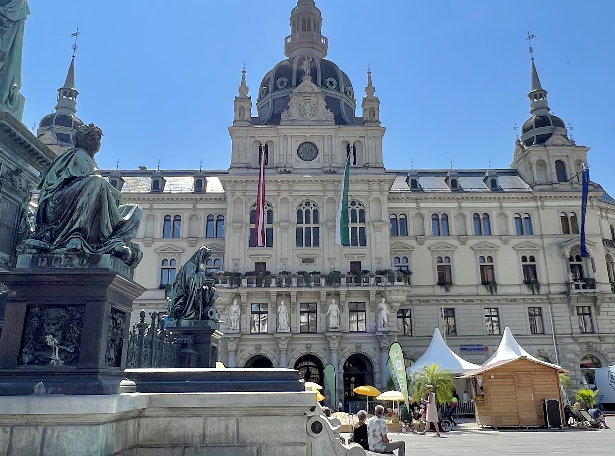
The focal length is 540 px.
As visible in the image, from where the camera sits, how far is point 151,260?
42.1 m

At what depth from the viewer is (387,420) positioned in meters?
24.2

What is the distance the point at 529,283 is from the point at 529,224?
498 centimetres

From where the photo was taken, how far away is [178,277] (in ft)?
38.4

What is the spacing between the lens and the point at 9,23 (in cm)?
871

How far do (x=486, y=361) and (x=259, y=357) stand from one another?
53.4 feet

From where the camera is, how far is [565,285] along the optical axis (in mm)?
41641

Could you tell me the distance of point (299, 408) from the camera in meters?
5.22

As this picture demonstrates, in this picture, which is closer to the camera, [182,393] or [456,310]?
[182,393]

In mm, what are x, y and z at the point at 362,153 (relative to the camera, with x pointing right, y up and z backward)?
(4302, 5860, -41859)

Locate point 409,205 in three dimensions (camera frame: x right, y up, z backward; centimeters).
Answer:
(841, 191, -4408)

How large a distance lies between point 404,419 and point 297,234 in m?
18.1

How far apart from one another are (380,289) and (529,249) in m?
13.9

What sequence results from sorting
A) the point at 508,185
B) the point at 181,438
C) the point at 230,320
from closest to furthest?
the point at 181,438, the point at 230,320, the point at 508,185

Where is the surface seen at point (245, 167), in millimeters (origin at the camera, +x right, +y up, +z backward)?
(-4717, 4667, -40954)

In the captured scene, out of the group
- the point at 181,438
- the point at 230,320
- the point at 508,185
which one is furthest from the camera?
the point at 508,185

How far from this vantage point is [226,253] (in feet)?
130

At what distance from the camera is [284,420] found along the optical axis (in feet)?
17.2

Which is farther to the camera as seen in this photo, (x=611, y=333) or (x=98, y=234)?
(x=611, y=333)

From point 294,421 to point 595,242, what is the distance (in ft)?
145

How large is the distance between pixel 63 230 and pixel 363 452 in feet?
11.5

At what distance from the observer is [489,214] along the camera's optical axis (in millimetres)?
43850

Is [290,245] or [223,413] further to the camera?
[290,245]
